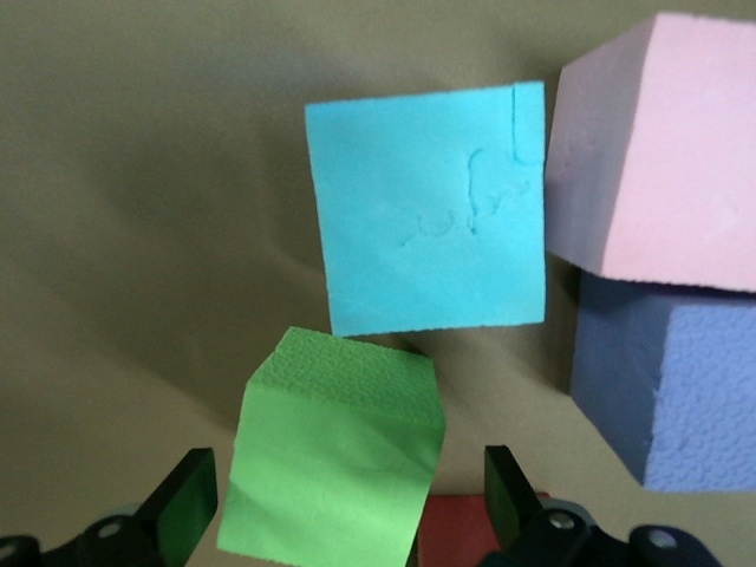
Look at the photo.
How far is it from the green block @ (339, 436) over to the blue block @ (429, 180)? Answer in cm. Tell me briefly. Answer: I get 7.3 centimeters.
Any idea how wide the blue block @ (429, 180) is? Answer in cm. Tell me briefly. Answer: I'd say 5.6 centimeters.
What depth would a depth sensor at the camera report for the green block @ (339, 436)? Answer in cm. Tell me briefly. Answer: Roughly 12.7 centimeters from the viewpoint.
